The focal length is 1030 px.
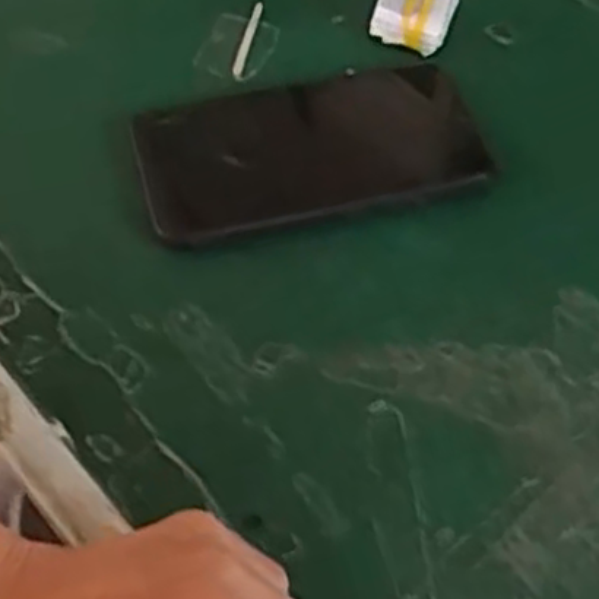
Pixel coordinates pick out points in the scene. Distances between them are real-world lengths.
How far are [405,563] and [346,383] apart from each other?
0.07 metres

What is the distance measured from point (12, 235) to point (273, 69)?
0.519 feet

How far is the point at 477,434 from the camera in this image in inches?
16.44

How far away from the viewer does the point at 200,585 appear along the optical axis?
1.022 ft

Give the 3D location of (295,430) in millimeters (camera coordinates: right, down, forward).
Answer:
(-1, 52, 412)

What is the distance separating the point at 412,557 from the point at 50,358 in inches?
6.50

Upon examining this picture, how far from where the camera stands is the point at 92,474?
400 millimetres

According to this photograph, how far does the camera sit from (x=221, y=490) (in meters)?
0.40

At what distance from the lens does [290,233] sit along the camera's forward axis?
45.6 cm

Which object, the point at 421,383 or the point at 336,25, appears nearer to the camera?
the point at 421,383

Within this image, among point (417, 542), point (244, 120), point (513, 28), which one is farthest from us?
point (513, 28)

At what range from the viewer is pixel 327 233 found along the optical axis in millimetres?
457

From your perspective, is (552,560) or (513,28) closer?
(552,560)

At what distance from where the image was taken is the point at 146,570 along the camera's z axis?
321 mm

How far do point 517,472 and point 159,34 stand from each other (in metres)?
0.28

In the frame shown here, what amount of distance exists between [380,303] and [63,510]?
15.6 centimetres

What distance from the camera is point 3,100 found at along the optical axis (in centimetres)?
49.1

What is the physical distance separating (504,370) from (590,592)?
0.09m

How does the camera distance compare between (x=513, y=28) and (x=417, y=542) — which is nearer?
(x=417, y=542)

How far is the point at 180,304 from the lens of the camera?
1.440 ft

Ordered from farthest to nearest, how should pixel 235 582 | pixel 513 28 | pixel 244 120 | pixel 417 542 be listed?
pixel 513 28 > pixel 244 120 > pixel 417 542 > pixel 235 582

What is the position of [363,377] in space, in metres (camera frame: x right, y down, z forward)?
(0.026, 0.032, 0.425)

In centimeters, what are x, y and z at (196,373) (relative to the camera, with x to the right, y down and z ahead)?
(-4.2, 3.0, 42.4)
